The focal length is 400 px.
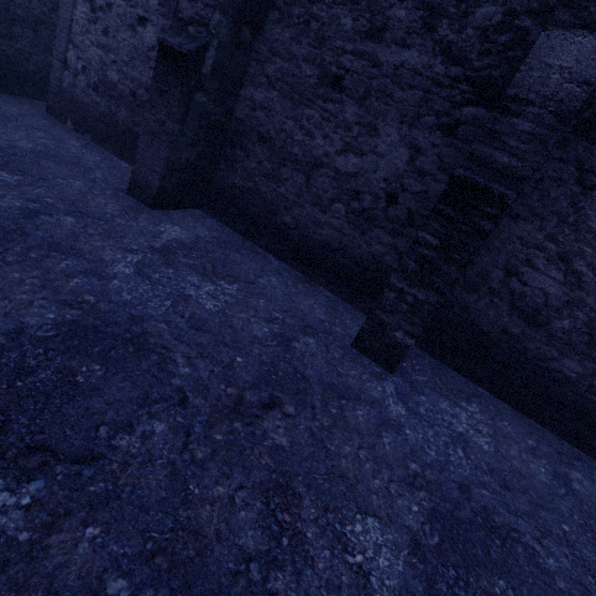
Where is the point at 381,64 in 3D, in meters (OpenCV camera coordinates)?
(1.07, -3.04, 5.28)

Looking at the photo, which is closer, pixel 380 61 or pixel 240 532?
pixel 240 532

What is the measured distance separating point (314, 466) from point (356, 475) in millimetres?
372

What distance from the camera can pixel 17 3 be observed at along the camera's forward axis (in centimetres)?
766

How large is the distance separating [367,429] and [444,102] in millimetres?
4052

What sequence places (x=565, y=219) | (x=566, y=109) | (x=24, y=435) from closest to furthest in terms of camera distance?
(x=24, y=435) < (x=566, y=109) < (x=565, y=219)

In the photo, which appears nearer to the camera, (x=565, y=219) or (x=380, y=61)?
(x=565, y=219)

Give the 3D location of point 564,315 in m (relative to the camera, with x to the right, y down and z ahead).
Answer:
(3.17, 0.22, 5.00)

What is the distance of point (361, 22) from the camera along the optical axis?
208 inches

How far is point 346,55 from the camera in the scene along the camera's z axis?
5.43 metres

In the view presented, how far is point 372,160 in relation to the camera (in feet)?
18.3

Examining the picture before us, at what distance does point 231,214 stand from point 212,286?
2356mm

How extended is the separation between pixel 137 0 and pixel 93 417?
7.41 m

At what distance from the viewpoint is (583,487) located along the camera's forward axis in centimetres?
451

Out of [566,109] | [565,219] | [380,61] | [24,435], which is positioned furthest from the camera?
[380,61]

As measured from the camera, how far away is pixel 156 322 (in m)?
3.73

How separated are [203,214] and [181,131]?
5.07 ft

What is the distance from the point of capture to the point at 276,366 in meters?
3.96

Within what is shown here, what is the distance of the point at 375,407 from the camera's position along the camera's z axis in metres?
4.10

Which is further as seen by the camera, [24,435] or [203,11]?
[203,11]

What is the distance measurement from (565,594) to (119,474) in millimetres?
3355

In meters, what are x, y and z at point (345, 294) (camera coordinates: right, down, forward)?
(0.71, -0.04, 6.17)

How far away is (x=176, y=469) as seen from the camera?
8.24 feet
